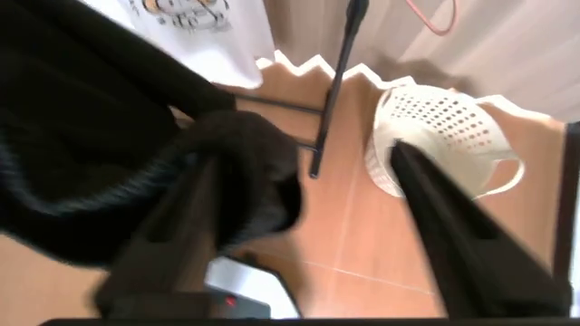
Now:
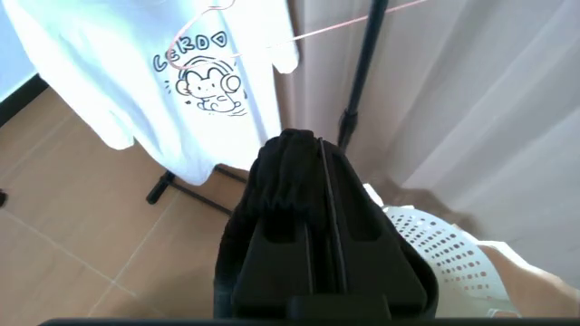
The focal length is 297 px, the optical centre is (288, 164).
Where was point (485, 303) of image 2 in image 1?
[487, 157]
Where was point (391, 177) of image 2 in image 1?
[387, 53]
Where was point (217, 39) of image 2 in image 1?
out of view
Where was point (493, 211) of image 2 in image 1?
[492, 68]
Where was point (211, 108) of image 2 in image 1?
[190, 25]
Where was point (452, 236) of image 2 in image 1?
[455, 103]
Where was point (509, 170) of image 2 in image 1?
[515, 21]
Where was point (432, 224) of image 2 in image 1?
[433, 95]
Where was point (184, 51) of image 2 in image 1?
out of view
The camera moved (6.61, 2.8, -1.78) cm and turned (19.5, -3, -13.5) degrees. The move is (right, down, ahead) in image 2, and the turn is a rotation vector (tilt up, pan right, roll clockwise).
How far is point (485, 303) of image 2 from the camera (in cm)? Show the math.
Match in image 1: (487, 157)
Lens distortion: small
Without the rotation = (487, 157) rotated by (-19.5, 3, 13.5) degrees = (511, 319)
Shift in x = 511 - 485 = 26 px
Pixels from centre = 511 - 288 = 223 px
Depth = (focal length × move right - pixels from centre × move ahead) / shift = (297 × 6.61 - 223 × (-1.78)) / 26 = (1963.17 - (-396.94)) / 26 = 2360.11 / 26 = 90.8 cm
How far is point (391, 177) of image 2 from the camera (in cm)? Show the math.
Match in image 1: (387, 53)
Lens distortion: small
Without the rotation = (387, 53) rotated by (-19.5, 3, 13.5) degrees = (410, 183)
Shift in x = 410 - 391 = 19 px
Pixels from centre = 410 - 288 = 122 px
Depth = (focal length × move right - pixels from centre × move ahead) / shift = (297 × 6.61 - 122 × (-1.78)) / 19 = (1963.17 - (-217.16)) / 19 = 2180.33 / 19 = 114.8 cm
